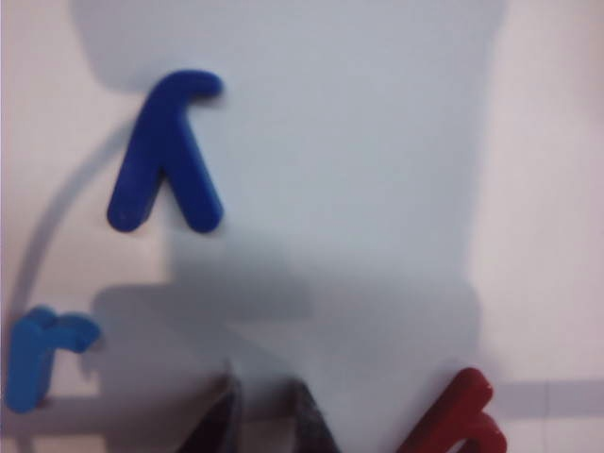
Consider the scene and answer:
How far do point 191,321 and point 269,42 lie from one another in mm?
62

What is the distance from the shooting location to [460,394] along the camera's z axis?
10.2 cm

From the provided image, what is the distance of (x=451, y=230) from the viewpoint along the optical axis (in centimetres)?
9.5

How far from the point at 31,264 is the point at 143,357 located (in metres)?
0.032

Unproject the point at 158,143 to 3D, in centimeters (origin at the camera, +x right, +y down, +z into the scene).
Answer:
(-3.0, -1.6, 8.6)

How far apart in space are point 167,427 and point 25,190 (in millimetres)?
63

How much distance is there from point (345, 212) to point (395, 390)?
46 millimetres

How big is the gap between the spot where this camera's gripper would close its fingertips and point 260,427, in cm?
1.6

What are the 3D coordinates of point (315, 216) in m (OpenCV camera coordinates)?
(0.002, -0.002, 0.093)

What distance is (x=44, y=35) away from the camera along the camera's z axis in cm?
8.2

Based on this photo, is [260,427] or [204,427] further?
[260,427]

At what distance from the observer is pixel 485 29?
8.6cm

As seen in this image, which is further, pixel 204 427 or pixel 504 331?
pixel 504 331

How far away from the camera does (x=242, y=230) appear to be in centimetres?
9.3

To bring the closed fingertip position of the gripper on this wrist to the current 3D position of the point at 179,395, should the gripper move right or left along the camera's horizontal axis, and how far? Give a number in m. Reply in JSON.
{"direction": "left", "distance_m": 0.021}

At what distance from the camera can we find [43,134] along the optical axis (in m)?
0.087

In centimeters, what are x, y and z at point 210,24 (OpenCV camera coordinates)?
(-1.9, -3.9, 8.3)

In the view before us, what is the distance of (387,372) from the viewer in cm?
10.3

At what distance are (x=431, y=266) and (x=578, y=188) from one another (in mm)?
36

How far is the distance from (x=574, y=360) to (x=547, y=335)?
10 millimetres

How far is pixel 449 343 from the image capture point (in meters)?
0.102

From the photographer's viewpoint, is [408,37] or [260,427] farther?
[260,427]

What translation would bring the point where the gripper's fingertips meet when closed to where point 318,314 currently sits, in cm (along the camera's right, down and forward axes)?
(1.1, -1.7, 0.3)

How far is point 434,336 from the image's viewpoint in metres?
0.101
